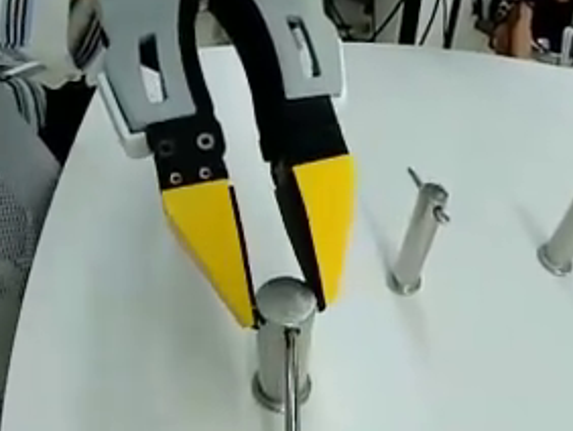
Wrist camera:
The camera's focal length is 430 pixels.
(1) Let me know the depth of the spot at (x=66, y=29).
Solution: 16.8cm
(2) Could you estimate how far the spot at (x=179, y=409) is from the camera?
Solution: 16.6cm
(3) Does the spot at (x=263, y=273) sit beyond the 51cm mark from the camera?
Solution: nope
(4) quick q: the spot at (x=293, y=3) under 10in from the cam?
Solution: yep
